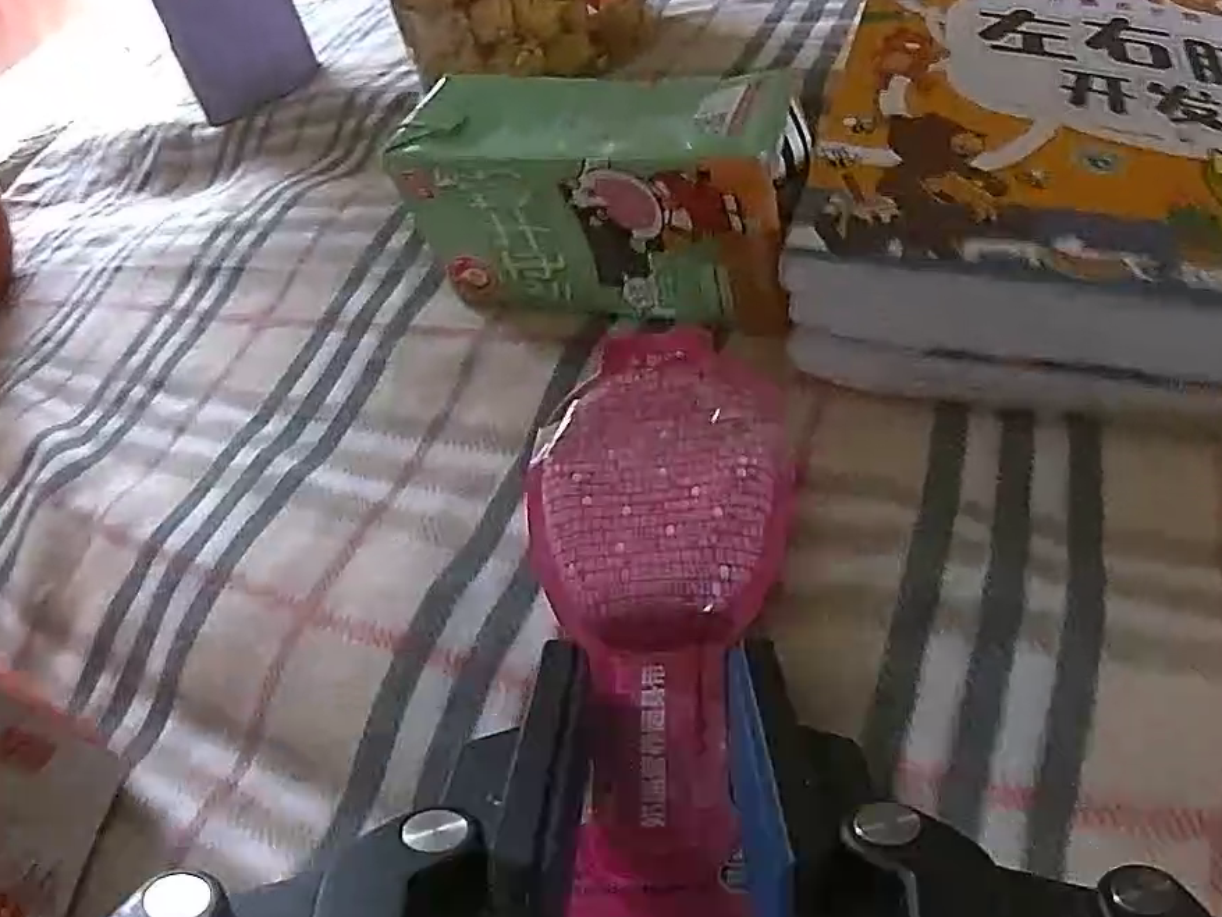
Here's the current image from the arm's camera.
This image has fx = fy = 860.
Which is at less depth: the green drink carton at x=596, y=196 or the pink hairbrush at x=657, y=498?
The pink hairbrush.
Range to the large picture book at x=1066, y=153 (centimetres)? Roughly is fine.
15 cm.
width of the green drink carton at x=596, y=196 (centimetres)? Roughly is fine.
5 cm.
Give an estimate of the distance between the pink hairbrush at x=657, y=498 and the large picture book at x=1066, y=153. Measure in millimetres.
109 mm.
